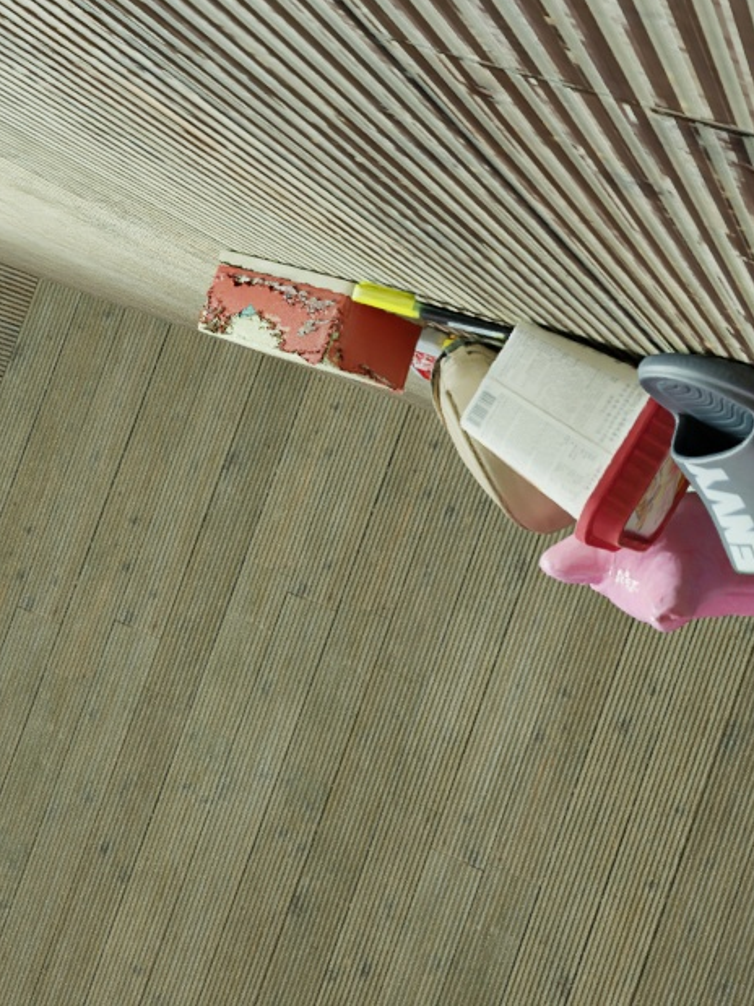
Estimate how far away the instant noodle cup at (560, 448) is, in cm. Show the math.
Opposite edges: (499, 352), (668, 511)
Physical size parallel to the image plane: about 14.1 cm
Size in pixels = sqrt((668 - 499)^2 + (511 - 352)^2) = 232 px
Focal length: about 1490 px
Depth = focal length * physical size / size in pixels = 1490 * 14.1 / 232 = 90.6 cm
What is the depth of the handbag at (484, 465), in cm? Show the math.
Opposite edges: (453, 339), (542, 535)
Physical size parallel to the image plane: about 15.6 cm
Size in pixels = sqrt((542 - 453)^2 + (535 - 339)^2) = 215 px
Depth = focal length * physical size / size in pixels = 1490 * 15.6 / 215 = 108.1 cm
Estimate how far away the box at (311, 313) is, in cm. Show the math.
Opposite edges: (207, 289), (415, 351)
Physical size parallel to the image plane: about 16.0 cm
Size in pixels = sqrt((415 - 207)^2 + (351 - 289)^2) = 217 px
Depth = focal length * physical size / size in pixels = 1490 * 16.0 / 217 = 109.9 cm
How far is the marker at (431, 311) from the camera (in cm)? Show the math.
Opposite edges: (352, 287), (508, 338)
Physical size parallel to the image plane: about 10.6 cm
Size in pixels = sqrt((508 - 352)^2 + (338 - 287)^2) = 164 px
Depth = focal length * physical size / size in pixels = 1490 * 10.6 / 164 = 96.3 cm
